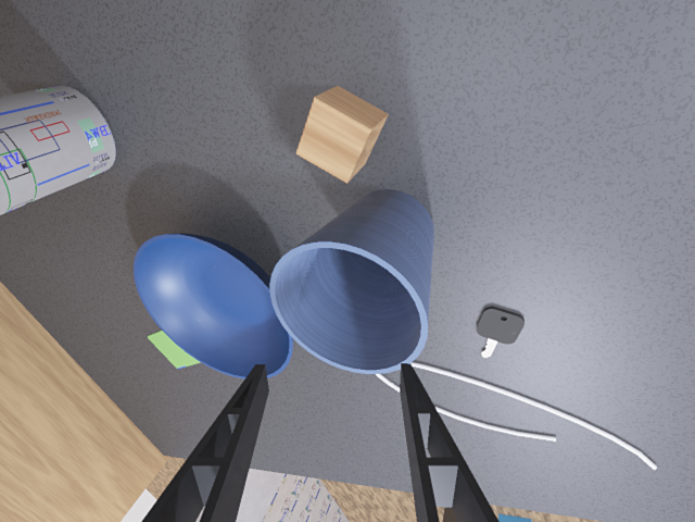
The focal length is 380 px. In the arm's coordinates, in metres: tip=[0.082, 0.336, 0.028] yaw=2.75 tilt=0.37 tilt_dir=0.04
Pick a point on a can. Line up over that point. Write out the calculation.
Can: at (50, 144)
Where the gripper would land: (409, 222)
Gap right in the image: about -0.232 m
Gap up in the image: about 0.044 m
Image right, in the arm's axes = (cos(yaw), sin(yaw)) = (cos(2.75), sin(2.75)) = (-0.924, 0.382)
Image up, in the arm's axes = (-sin(yaw), cos(yaw)) = (-0.382, -0.924)
Move = gap right * image right + gap up * image up = -0.232 * (-0.924, 0.382) + 0.044 * (-0.382, -0.924) = (0.198, -0.129) m
Goal = tip + move = (0.082, 0.336) + (0.198, -0.129) = (0.280, 0.207) m
Distance to move = sqrt(0.198^2 + (-0.129)^2) = 0.236 m
Already lined up (within 0.02 m)? 0.236 >= 0.02, so no
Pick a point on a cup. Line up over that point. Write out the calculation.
Cup: at (358, 291)
Where the gripper would land: (409, 222)
Gap right in the image: about -0.023 m
Gap up in the image: about -0.038 m
Image right, in the arm's axes = (cos(yaw), sin(yaw)) = (cos(2.75), sin(2.75)) = (-0.924, 0.382)
Image up, in the arm's axes = (-sin(yaw), cos(yaw)) = (-0.382, -0.924)
Move = gap right * image right + gap up * image up = -0.023 * (-0.924, 0.382) + (-0.038) * (-0.382, -0.924) = (0.036, 0.026) m
Goal = tip + move = (0.082, 0.336) + (0.036, 0.026) = (0.118, 0.362) m
Distance to move = sqrt(0.036^2 + 0.026^2) = 0.044 m
Already lined up (within 0.02 m)? 0.044 >= 0.02, so no
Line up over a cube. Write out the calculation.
Cube: at (340, 133)
Where the gripper would land: (409, 222)
Gap right in the image: about -0.032 m
Gap up in the image: about 0.060 m
Image right, in the arm's axes = (cos(yaw), sin(yaw)) = (cos(2.75), sin(2.75)) = (-0.924, 0.382)
Image up, in the arm's axes = (-sin(yaw), cos(yaw)) = (-0.382, -0.924)
Move = gap right * image right + gap up * image up = -0.032 * (-0.924, 0.382) + 0.060 * (-0.382, -0.924) = (0.007, -0.068) m
Goal = tip + move = (0.082, 0.336) + (0.007, -0.068) = (0.089, 0.268) m
Distance to move = sqrt(0.007^2 + (-0.068)^2) = 0.068 m
Already lined up (within 0.02 m)? 0.068 >= 0.02, so no
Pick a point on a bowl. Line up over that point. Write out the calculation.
Bowl: at (212, 303)
Where the gripper would land: (409, 222)
Gap right in the image: about -0.182 m
Gap up in the image: about -0.117 m
Image right, in the arm's axes = (cos(yaw), sin(yaw)) = (cos(2.75), sin(2.75)) = (-0.924, 0.382)
Image up, in the arm's axes = (-sin(yaw), cos(yaw)) = (-0.382, -0.924)
Move = gap right * image right + gap up * image up = -0.182 * (-0.924, 0.382) + (-0.117) * (-0.382, -0.924) = (0.213, 0.039) m
Goal = tip + move = (0.082, 0.336) + (0.213, 0.039) = (0.295, 0.375) m
Distance to move = sqrt(0.213^2 + 0.039^2) = 0.217 m
Already lined up (within 0.02 m)? 0.217 >= 0.02, so no
